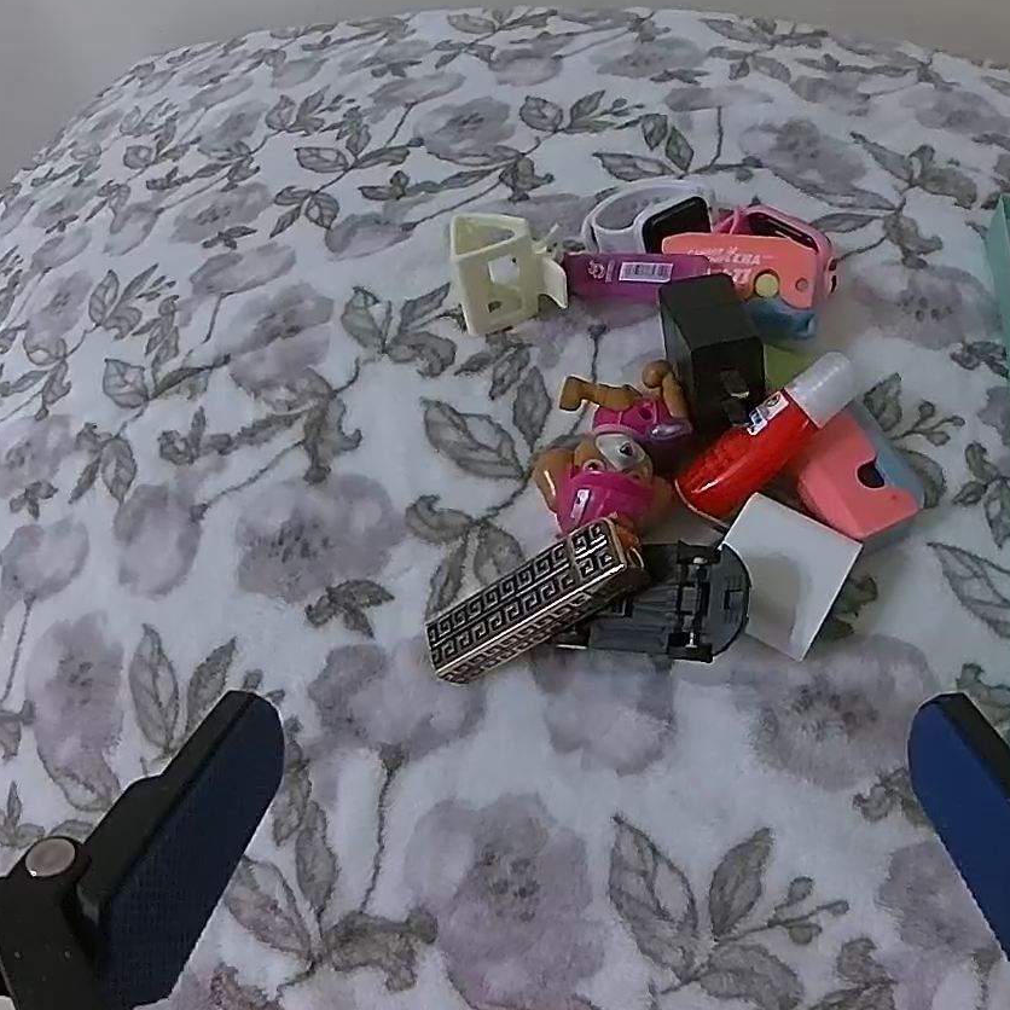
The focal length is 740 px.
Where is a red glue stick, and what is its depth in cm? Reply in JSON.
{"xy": [746, 456], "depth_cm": 25.5}
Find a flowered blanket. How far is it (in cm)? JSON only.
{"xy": [617, 929], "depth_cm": 20.4}
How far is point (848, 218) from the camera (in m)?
0.354
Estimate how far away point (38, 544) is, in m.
0.300
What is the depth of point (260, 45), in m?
0.573
